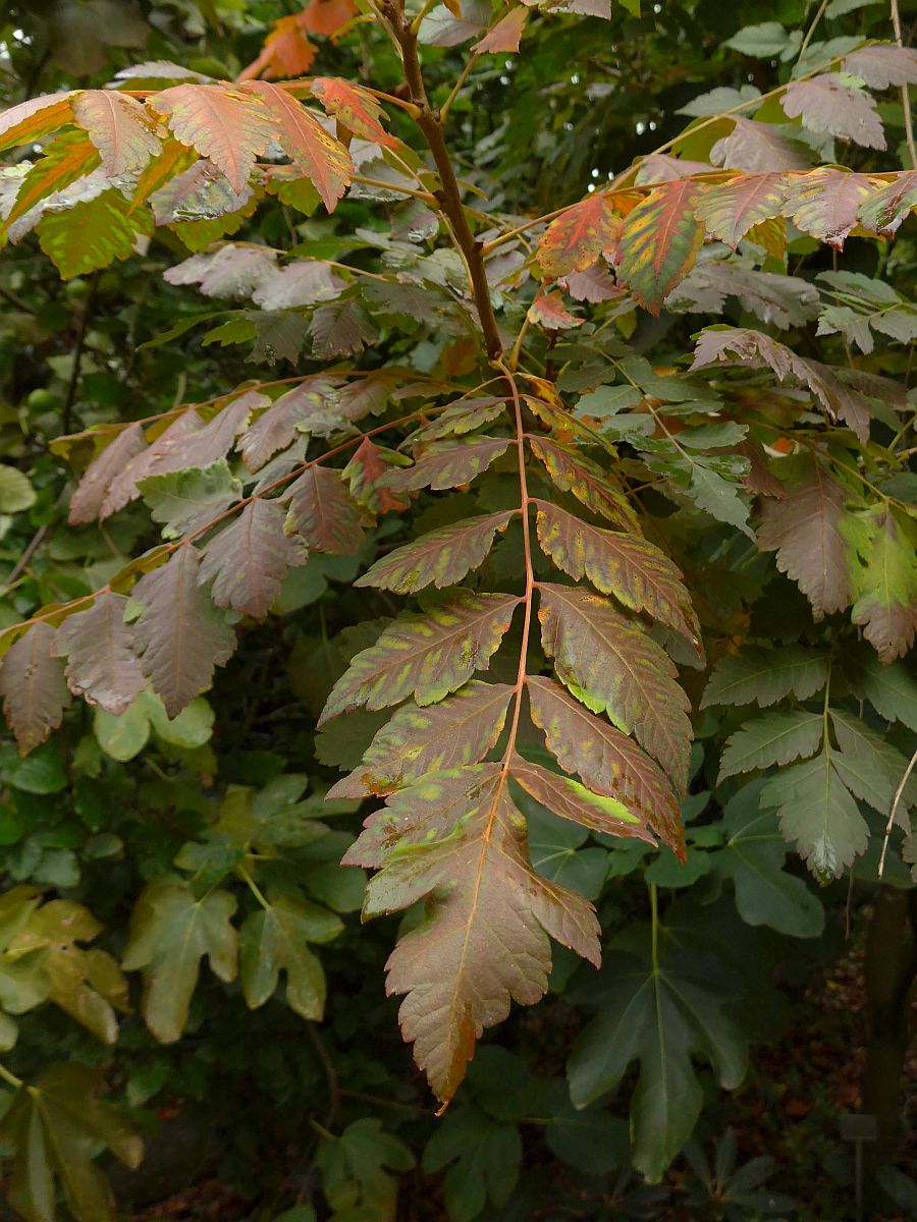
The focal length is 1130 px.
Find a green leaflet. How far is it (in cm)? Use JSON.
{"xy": [464, 912], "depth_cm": 42.0}
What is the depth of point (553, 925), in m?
0.419
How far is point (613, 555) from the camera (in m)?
0.531
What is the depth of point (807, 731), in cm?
62.6
